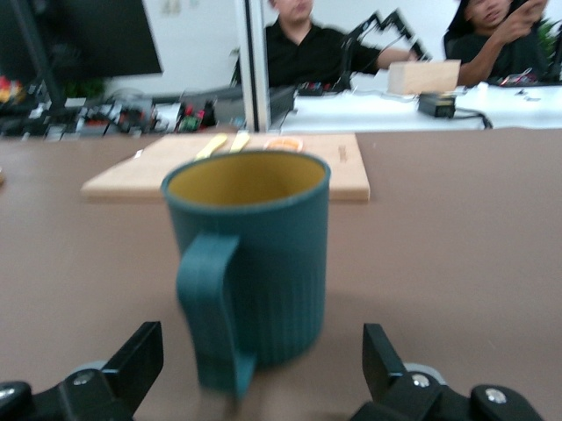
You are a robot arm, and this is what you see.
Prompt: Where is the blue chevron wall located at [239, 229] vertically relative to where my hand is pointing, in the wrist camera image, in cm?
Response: Not found

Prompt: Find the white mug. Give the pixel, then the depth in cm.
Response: No white mug in view

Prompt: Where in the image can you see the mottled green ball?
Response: Not in view

